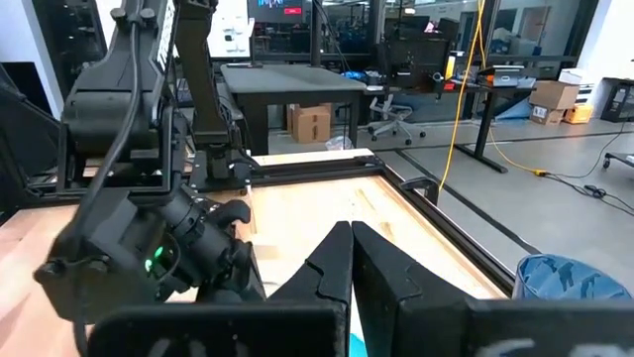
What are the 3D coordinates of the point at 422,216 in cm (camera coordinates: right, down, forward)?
(18.2, 7.1, 59.0)

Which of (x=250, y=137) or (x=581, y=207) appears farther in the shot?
(x=581, y=207)

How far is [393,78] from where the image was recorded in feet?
7.153

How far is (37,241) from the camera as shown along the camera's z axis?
0.487m

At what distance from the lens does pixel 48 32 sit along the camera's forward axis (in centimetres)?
278.1

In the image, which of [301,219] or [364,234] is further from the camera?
[301,219]

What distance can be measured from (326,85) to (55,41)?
3126 millimetres

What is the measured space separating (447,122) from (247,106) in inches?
125.08

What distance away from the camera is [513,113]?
4.051 metres

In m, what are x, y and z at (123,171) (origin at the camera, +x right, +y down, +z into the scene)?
(-0.152, -0.005, 0.241)

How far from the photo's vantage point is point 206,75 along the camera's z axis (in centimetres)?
49.4

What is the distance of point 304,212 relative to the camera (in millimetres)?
588

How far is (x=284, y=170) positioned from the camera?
2.397 feet

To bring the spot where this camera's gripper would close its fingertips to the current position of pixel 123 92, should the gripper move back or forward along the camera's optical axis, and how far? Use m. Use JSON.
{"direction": "forward", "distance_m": 0.126}

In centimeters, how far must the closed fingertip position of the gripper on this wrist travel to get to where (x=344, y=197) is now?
53.6

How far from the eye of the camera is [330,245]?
8.4cm

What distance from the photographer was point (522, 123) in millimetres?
4053

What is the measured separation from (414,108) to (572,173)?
1558 millimetres

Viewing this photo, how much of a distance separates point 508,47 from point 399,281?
4816 mm

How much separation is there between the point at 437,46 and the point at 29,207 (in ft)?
7.370

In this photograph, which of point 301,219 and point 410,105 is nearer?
point 301,219

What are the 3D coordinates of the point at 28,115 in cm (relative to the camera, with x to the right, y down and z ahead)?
(-48.9, -10.3, 52.6)

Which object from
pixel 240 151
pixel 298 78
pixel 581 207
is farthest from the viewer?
pixel 581 207

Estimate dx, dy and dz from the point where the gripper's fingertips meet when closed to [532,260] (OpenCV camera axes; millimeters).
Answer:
(194, 62, 202)

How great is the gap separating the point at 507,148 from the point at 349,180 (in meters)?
3.138

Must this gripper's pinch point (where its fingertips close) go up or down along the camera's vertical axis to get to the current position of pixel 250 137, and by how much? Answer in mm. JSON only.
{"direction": "up", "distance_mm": 147}

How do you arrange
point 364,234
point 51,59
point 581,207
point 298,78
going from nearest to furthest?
point 364,234
point 298,78
point 581,207
point 51,59
